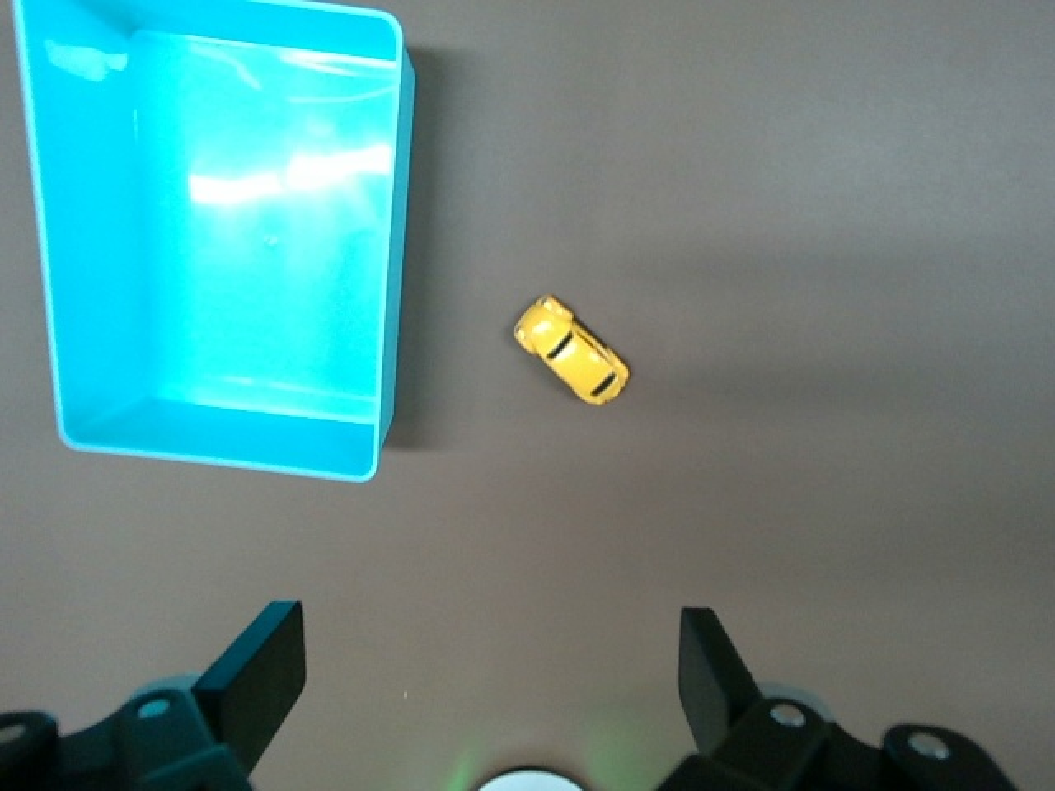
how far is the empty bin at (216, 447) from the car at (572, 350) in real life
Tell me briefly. roughly 29.5cm
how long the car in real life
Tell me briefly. 10.6cm end to end.
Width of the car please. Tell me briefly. 4.5cm or so.
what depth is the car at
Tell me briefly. 52.6cm, roughly.
